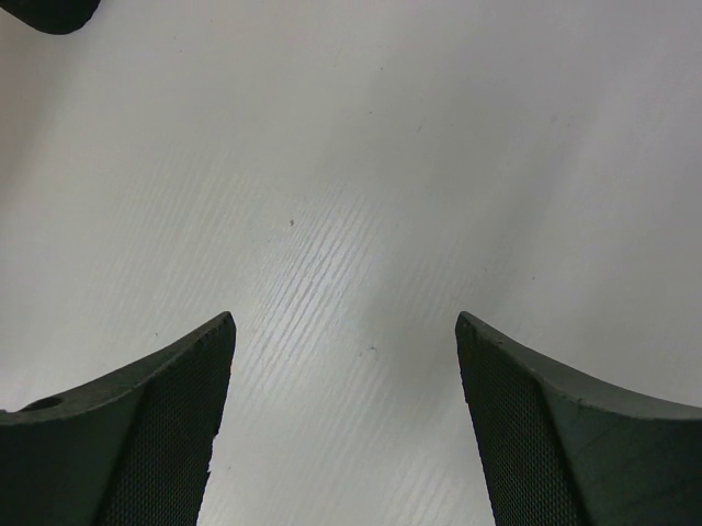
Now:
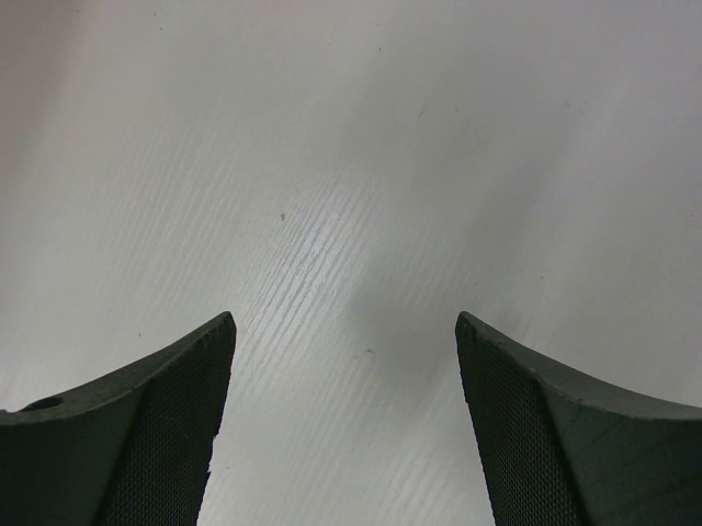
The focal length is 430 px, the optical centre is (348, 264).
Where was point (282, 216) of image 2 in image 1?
[291, 222]
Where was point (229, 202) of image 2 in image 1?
[242, 209]
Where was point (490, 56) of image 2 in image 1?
[484, 74]
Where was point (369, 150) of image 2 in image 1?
[372, 161]
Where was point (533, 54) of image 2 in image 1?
[523, 72]
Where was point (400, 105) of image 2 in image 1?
[401, 119]
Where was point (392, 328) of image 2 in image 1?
[394, 326]
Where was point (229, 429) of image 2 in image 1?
[240, 423]
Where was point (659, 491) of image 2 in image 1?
on the gripper
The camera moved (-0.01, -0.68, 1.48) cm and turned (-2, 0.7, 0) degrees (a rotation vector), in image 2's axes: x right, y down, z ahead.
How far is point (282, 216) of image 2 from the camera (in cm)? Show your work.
In image 1: (291, 222)
Lens distortion: small
Corrected for the turn = (291, 222) rotated by (2, -0.7, 0) degrees = (285, 207)
Shift in y = 207 − 216 = -9 px, too small to triangulate
Depth ≈ 22.6 cm
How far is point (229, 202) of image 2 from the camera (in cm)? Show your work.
In image 1: (242, 209)
Lens distortion: small
Corrected for the turn = (242, 209) rotated by (2, -0.7, 0) degrees = (236, 193)
Shift in y = 193 − 202 = -9 px, too small to triangulate
Depth ≈ 23.3 cm
